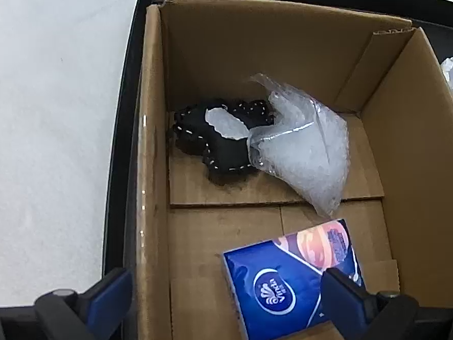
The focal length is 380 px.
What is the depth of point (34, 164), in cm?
25.3
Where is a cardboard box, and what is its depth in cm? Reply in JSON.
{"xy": [415, 212], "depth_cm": 20.8}
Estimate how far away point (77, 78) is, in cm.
28.8
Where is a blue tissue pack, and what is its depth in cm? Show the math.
Location: (273, 277)
Endpoints: (281, 236), (308, 327)
Apparent span = sqrt((308 - 281)^2 + (327 - 236)^2) = 95 px
True span ≈ 5.1 cm
Depth = focal length * true span / apparent span = 380 * 5.1 / 95 = 20.4 cm
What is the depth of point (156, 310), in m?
0.130
